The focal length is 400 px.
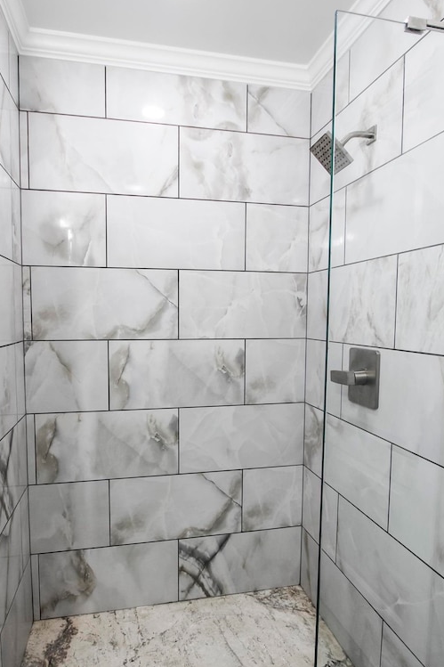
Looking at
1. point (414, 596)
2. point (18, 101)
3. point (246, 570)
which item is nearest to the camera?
point (414, 596)

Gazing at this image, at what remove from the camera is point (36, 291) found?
1.46 metres

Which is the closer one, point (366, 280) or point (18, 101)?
point (366, 280)

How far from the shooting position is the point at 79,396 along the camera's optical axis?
1.52 meters

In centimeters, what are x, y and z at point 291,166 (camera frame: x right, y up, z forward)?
(29, 71, 172)

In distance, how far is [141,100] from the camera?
154cm

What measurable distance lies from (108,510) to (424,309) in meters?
1.37

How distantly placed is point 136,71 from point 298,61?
66 cm

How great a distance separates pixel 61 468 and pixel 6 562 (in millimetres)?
377

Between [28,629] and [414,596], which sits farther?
[28,629]

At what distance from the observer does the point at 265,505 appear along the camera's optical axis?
1753 millimetres

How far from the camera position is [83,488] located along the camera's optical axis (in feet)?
5.05

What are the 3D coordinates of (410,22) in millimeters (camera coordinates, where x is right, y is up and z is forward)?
(364, 604, 814)

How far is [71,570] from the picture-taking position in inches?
60.7

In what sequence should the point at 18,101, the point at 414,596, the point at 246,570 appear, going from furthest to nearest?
the point at 246,570, the point at 18,101, the point at 414,596

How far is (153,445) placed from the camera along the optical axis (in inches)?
63.0

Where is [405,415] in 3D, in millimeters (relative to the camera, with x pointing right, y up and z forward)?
(392, -178, 880)

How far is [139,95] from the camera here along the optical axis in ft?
5.04

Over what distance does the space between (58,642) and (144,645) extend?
33cm

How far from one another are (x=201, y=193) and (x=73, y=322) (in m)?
0.72

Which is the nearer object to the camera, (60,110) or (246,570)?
(60,110)

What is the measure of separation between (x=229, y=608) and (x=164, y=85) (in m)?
2.14

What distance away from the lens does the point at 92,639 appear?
145 cm
